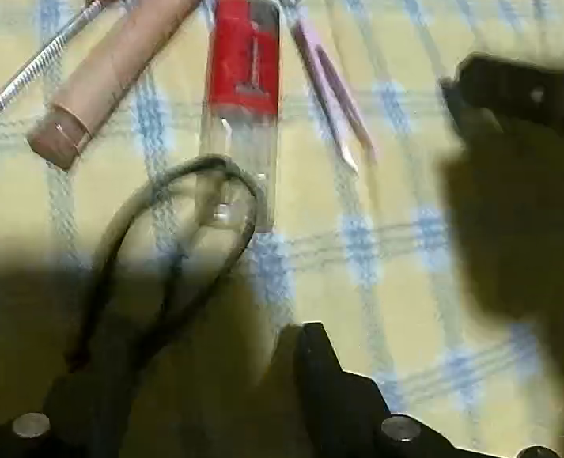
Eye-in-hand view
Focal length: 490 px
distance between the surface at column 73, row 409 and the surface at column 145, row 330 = 5.2 cm.
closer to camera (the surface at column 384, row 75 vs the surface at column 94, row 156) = The surface at column 94, row 156.
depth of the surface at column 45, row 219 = 12.9 cm.
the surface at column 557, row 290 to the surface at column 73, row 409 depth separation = 9.4 cm.
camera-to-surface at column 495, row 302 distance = 16.2 cm.
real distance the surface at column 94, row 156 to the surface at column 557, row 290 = 17.5 cm.
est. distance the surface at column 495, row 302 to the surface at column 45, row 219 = 15.1 cm.
